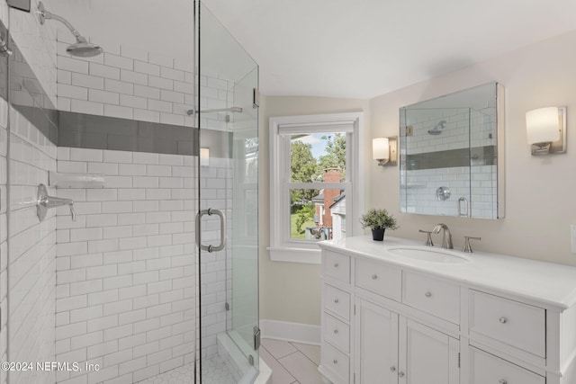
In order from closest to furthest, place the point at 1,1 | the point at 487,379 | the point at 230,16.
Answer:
the point at 1,1 < the point at 487,379 < the point at 230,16

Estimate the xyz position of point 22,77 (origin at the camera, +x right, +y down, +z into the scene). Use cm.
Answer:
(-102, -44, 108)

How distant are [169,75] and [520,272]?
8.05ft

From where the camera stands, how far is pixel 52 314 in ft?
5.49

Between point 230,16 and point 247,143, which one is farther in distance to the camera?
point 247,143

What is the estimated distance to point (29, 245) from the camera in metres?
1.24

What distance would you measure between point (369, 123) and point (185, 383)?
97.0 inches

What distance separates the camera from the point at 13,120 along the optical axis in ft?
3.25

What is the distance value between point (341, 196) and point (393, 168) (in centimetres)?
51

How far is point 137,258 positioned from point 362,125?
2053mm

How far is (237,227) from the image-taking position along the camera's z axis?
1739 millimetres

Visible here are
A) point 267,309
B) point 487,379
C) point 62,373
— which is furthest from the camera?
point 267,309

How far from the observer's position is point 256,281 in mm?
1962

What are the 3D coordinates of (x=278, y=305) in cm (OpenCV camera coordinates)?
(-9, 105, 259)

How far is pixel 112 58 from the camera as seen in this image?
1886 millimetres

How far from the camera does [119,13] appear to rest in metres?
1.53

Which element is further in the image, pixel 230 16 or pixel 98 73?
pixel 98 73

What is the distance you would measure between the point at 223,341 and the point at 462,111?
2.03 meters

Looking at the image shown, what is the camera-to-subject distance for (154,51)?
1992 millimetres

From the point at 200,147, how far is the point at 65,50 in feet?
4.10

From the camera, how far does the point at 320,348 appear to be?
7.15ft

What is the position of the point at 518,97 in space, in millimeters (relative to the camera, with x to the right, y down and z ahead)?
(1317, -539, 1602)

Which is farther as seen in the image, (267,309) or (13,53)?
(267,309)
